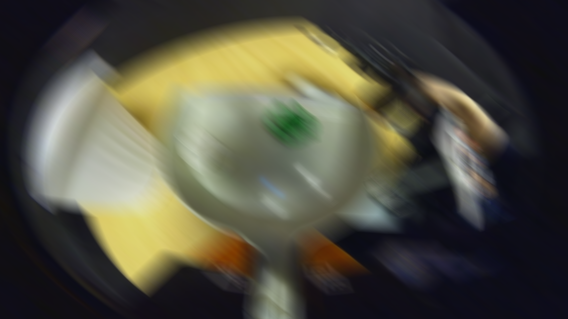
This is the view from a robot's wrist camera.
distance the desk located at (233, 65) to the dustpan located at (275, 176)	38 cm
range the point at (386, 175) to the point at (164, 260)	50 cm
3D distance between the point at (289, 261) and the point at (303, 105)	16 cm
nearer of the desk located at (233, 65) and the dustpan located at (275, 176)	The dustpan
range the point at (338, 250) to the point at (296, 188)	8 cm
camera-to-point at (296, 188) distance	16 cm
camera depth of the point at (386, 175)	34 cm
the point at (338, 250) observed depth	9 cm
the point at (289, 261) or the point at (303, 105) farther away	The point at (303, 105)
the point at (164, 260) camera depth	20 cm
